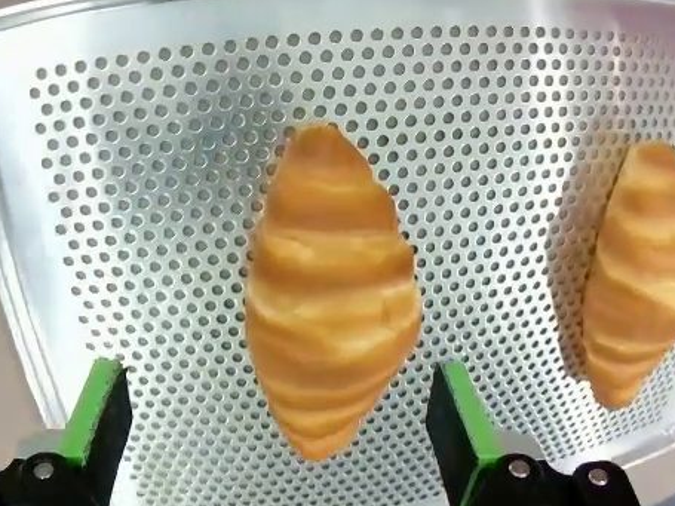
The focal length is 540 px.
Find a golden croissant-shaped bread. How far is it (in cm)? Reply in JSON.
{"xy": [333, 299], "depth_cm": 18.1}
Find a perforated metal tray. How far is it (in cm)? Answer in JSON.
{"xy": [128, 112], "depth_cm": 19.5}
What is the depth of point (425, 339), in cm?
24.3
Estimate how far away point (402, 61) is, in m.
0.199
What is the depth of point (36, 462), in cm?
8.7
